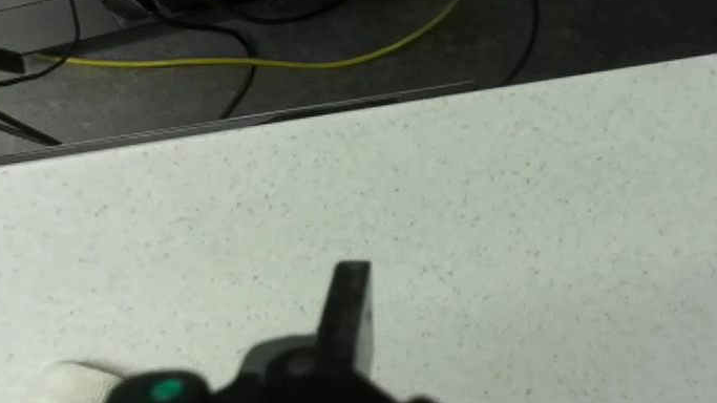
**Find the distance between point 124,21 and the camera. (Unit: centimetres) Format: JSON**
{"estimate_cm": 120.1}

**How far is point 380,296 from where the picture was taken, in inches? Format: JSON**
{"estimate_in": 16.7}

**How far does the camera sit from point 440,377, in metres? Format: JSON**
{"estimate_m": 0.431}

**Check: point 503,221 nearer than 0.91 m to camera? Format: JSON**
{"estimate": true}

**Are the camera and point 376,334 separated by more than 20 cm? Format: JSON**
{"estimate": true}

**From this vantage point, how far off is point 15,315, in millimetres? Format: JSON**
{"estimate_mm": 418}

